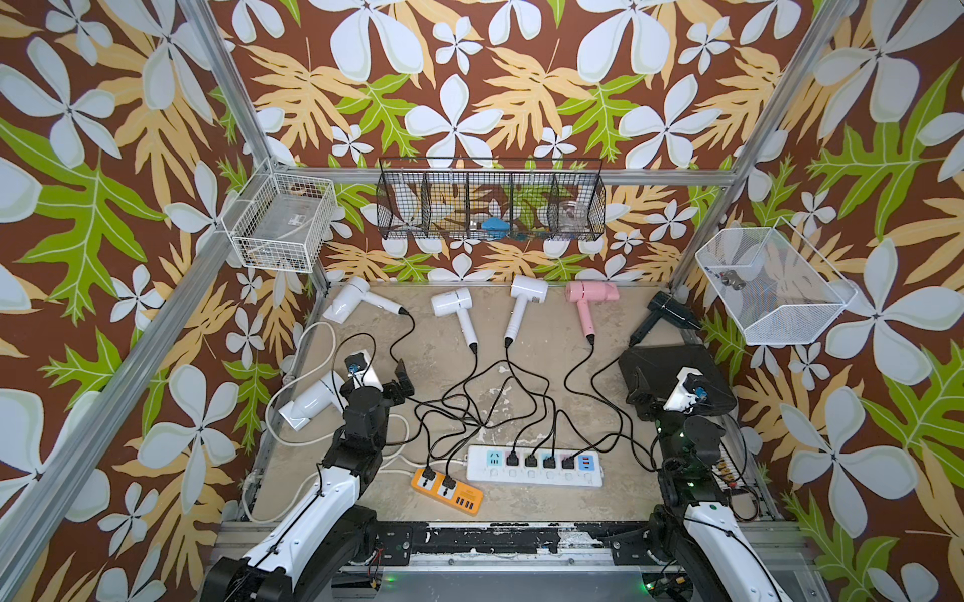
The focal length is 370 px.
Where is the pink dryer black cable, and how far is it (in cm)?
(549, 462), 81.4 cm
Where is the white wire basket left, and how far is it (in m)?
(273, 220), 0.871 m
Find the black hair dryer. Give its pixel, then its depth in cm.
(673, 310), 111.5 cm
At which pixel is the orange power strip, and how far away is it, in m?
(460, 496), 0.792 m
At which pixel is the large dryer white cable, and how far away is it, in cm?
(271, 432), 91.8 cm
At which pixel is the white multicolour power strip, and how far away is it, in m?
(485, 463), 0.838 m
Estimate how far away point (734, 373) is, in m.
0.985
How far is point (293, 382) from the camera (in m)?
0.999
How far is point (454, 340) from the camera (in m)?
1.090
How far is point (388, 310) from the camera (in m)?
1.146
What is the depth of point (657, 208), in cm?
105.3
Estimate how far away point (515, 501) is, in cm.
81.7
